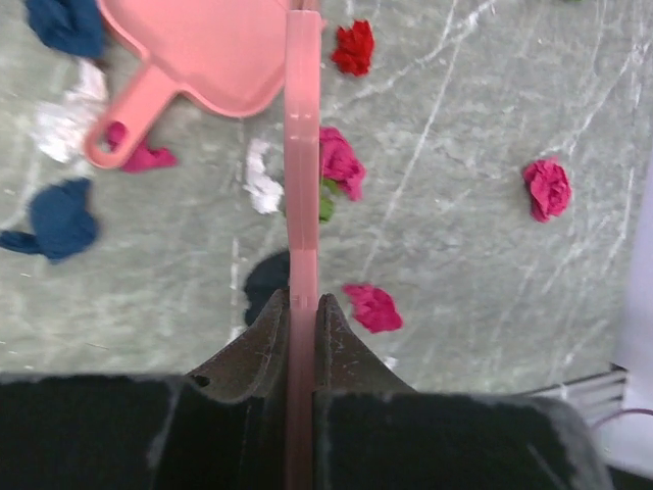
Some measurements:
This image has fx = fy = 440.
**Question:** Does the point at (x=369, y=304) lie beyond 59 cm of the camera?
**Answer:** No.

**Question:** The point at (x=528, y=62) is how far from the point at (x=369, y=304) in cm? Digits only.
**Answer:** 32.0

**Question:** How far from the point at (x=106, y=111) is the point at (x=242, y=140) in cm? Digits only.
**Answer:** 10.8

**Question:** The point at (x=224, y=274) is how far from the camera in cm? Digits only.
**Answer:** 36.9

